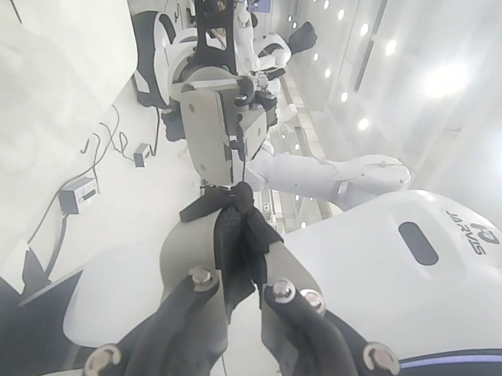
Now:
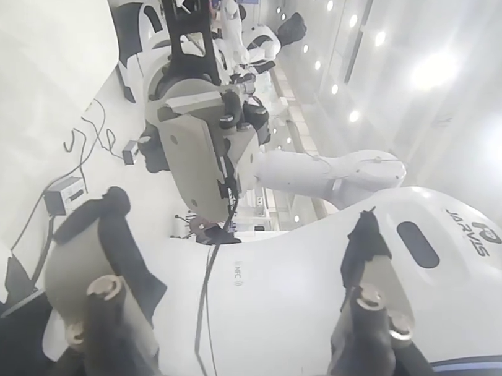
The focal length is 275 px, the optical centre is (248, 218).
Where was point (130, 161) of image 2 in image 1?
[140, 164]
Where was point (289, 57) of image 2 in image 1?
[299, 65]
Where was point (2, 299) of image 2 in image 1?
[20, 290]
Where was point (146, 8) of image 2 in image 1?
[161, 16]
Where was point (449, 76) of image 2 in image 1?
[460, 86]
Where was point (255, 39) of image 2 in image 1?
[266, 47]
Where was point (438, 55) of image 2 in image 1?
[449, 65]
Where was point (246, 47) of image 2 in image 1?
[257, 55]
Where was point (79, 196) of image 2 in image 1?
[91, 196]
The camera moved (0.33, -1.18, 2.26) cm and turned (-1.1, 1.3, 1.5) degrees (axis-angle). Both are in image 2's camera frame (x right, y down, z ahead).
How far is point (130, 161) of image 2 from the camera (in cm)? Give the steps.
Match in image 1: (140, 164)
Lens distortion: small
Without the rotation = (140, 164) rotated by (1.1, -1.3, -1.5) degrees = (131, 161)
Shift in x = 131 - 130 = 1 px, too small to triangulate
Depth: about 237.1 cm
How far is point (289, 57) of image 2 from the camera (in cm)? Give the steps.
Match in image 1: (299, 65)
Lens distortion: small
Without the rotation = (299, 65) rotated by (1.1, -1.3, -1.5) degrees = (289, 57)
Shift in x = 289 - 289 = 0 px, too small to triangulate
Depth: about 642.4 cm
